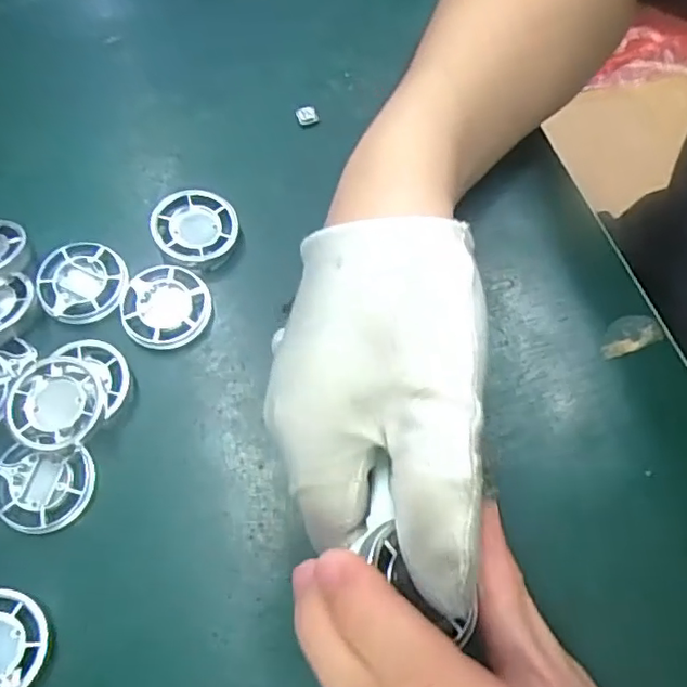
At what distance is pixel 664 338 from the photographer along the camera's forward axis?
29.9 centimetres

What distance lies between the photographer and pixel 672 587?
0.858ft

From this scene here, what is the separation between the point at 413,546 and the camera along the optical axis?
0.180m

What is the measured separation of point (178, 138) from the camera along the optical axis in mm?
342

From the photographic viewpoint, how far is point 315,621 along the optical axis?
0.578 ft

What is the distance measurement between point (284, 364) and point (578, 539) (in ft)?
0.507

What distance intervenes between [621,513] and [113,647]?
215 millimetres

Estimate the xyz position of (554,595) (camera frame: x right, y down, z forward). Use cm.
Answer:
(8.7, 10.4, 27.0)

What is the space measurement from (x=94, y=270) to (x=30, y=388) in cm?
6.1

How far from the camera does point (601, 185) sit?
0.906m

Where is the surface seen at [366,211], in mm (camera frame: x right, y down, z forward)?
(8, -46, 227)

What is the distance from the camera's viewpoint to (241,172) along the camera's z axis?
0.334 meters

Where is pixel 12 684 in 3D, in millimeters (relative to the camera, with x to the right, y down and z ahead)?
(-119, 122, 235)

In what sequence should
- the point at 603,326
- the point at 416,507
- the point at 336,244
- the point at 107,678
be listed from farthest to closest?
1. the point at 603,326
2. the point at 107,678
3. the point at 336,244
4. the point at 416,507

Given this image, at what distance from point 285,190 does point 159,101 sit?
8.9cm

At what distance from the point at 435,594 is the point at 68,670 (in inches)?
6.51

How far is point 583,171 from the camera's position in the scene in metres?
0.907

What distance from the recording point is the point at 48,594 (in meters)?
0.258

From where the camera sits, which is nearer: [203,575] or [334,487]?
[334,487]

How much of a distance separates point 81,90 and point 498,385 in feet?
0.880

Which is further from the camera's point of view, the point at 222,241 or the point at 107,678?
the point at 222,241

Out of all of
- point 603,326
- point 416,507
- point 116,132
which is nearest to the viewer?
point 416,507

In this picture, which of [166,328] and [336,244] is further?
[166,328]
